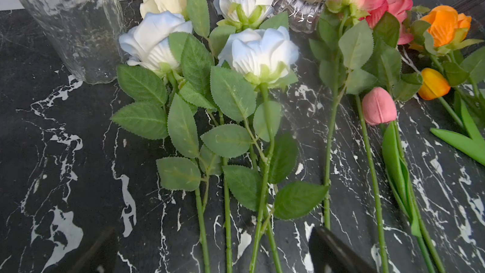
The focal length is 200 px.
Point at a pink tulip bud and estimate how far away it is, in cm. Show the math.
Location: (380, 112)
Opposite edges: (374, 88), (382, 122)
Span in the image = √((382 − 374)² + (122 − 88)²) = 35 px
Physical span ≈ 4.3 cm
Depth = focal length × physical span ÷ span in the image = 200 × 4.3 ÷ 35 = 24.6 cm
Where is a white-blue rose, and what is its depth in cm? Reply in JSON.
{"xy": [244, 0], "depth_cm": 25.5}
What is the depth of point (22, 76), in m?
0.223
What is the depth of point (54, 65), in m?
0.234
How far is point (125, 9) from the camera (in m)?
0.284
